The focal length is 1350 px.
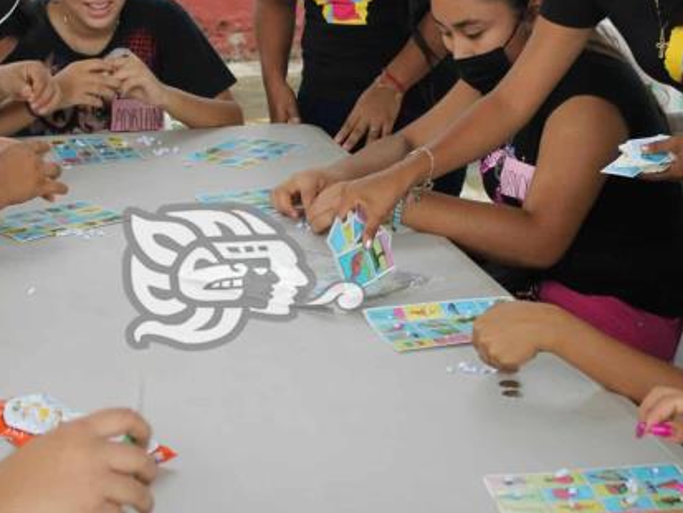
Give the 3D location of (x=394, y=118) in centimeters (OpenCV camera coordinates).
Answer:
(13, -33, 326)

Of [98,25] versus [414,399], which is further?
[98,25]

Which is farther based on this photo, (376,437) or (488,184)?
(488,184)

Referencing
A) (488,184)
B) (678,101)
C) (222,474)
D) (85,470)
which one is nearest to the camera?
(85,470)

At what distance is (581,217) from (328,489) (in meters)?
1.12

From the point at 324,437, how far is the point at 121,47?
1.95m

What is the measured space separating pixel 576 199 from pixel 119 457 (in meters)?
1.40

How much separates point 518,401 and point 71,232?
1030 mm

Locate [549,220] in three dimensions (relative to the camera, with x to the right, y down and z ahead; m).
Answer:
(0.36, -0.06, 2.33)

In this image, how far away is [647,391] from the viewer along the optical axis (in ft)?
5.41

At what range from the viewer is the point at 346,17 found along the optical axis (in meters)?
3.37

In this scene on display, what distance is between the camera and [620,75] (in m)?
2.46

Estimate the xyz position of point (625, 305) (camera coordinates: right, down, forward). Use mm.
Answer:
(503, 86, 2392)

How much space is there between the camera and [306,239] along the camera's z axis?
89.6 inches

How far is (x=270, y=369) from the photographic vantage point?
66.9 inches

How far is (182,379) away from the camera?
5.49ft

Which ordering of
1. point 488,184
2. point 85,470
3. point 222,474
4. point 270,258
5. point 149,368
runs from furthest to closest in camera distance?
point 488,184, point 270,258, point 149,368, point 222,474, point 85,470

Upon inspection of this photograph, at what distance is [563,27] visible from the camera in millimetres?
2461

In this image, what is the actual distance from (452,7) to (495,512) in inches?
57.6

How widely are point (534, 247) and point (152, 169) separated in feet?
2.81

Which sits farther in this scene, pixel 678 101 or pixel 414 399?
pixel 678 101

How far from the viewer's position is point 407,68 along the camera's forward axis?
130 inches

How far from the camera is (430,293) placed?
2.01 m
